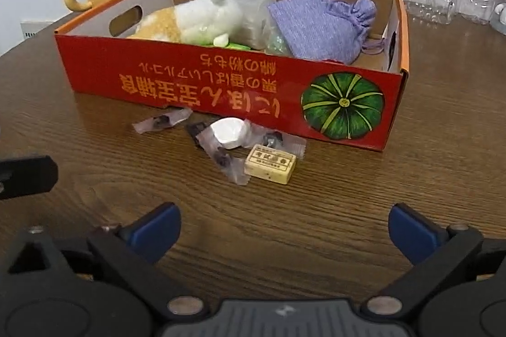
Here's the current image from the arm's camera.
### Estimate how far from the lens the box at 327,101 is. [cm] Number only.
23.9

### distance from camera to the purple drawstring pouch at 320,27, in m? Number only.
0.330

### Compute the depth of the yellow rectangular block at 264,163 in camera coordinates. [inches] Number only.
9.0

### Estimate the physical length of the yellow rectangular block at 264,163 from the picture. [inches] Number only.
1.3

